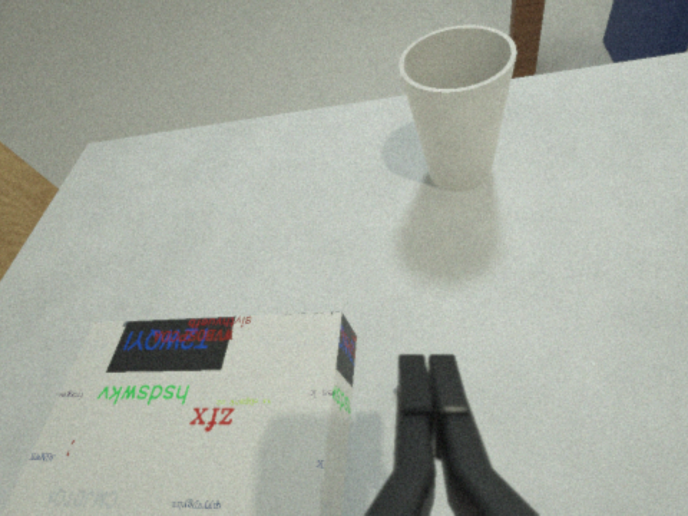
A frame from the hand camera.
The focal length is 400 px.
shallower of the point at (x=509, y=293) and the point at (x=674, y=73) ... the point at (x=509, y=293)
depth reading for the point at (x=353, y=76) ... 1661 mm
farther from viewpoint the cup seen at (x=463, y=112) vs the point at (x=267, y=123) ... the point at (x=267, y=123)
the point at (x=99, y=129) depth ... 1920 mm
